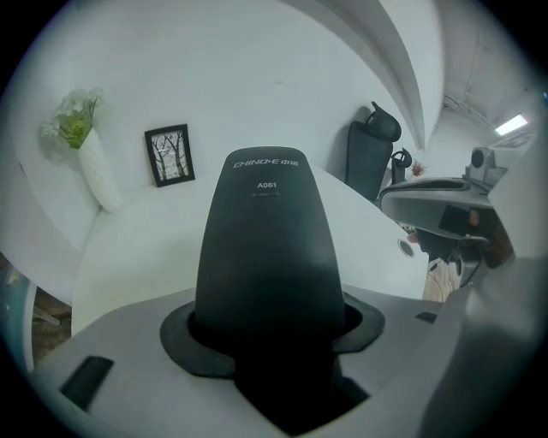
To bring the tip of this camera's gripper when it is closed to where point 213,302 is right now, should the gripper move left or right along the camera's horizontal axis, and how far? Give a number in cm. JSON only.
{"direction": "left", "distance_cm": 4.0}

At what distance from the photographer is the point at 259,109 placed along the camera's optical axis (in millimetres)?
316

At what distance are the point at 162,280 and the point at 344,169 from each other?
97.8 cm

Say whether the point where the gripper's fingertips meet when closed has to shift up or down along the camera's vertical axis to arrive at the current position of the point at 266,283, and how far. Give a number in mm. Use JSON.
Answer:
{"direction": "up", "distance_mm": 21}

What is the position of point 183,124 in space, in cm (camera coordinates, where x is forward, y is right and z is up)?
(24.0, -22.7, 23.4)

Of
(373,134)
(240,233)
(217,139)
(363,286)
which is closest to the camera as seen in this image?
(240,233)

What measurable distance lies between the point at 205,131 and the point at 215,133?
29 millimetres

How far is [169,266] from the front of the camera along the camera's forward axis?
15.9cm

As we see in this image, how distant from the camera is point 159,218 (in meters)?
0.214

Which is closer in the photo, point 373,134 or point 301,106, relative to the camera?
point 301,106

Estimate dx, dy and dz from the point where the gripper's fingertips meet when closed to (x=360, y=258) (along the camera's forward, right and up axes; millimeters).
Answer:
(116, 163, -29)

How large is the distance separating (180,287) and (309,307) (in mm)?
180

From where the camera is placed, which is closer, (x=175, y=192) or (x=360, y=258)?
(x=360, y=258)

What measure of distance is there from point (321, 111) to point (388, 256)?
1.805 feet

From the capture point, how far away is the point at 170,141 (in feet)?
0.798

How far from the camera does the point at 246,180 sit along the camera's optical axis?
7.1cm

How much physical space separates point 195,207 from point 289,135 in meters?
0.401

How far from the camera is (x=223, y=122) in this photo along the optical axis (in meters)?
0.295

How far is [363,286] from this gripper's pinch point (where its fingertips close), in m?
0.178

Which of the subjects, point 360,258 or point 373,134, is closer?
point 360,258

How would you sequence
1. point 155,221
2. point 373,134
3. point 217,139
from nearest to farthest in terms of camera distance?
point 155,221, point 217,139, point 373,134

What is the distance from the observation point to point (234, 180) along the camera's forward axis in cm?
7.3

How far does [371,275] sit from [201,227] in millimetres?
332

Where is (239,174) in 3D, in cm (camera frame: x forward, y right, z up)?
(7.4, -2.1, 2.7)

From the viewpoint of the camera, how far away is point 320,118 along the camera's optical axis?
435mm

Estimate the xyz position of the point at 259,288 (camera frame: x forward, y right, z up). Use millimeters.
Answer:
(58, -8, -35)

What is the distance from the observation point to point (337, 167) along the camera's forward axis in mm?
713
